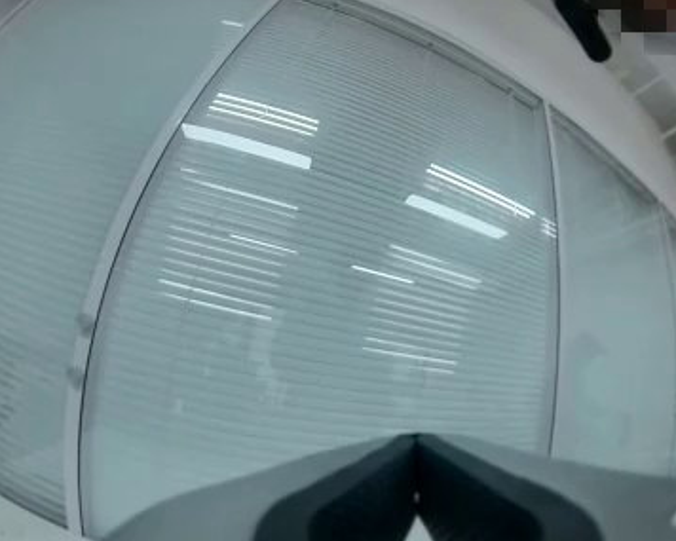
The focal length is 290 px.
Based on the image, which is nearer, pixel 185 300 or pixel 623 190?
pixel 185 300

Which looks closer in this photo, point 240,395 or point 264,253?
point 240,395

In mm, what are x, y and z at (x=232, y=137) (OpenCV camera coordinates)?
(-269, -331, 693)

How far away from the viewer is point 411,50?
97.2 centimetres

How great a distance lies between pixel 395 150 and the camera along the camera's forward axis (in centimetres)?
79.5

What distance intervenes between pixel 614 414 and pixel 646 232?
3.872 feet

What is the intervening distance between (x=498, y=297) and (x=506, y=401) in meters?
0.303

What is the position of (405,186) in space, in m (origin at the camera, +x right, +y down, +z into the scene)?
(0.180, -0.234, 0.765)

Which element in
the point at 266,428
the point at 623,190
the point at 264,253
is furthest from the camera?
the point at 623,190

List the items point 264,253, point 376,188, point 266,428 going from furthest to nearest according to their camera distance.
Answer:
point 376,188
point 264,253
point 266,428

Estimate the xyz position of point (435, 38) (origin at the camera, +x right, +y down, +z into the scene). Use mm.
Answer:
(383, -1045, 1049)

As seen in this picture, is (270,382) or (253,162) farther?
(253,162)

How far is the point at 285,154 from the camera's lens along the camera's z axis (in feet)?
2.336

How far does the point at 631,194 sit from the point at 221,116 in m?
2.102

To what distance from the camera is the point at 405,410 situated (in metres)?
0.593

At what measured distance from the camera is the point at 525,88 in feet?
3.603

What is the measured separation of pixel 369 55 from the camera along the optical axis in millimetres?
899

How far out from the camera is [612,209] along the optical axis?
3.461 ft

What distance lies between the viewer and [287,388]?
1.839 ft

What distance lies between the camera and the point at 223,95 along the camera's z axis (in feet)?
2.383

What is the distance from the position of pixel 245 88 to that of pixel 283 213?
0.414 m

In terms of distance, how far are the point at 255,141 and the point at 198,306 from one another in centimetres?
42.1

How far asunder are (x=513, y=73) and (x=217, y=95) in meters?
1.331
